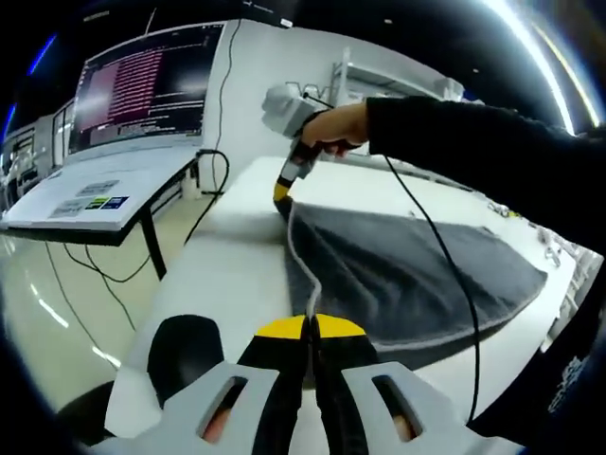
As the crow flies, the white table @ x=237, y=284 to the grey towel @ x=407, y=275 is 21.8 cm.
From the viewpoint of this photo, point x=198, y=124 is 24.9 cm away.
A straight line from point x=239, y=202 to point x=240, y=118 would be 242.2 cm long.
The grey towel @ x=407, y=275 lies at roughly 24.4 cm from the camera.
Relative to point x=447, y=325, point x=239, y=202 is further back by 25.6 cm.
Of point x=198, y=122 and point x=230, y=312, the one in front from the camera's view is point x=230, y=312.
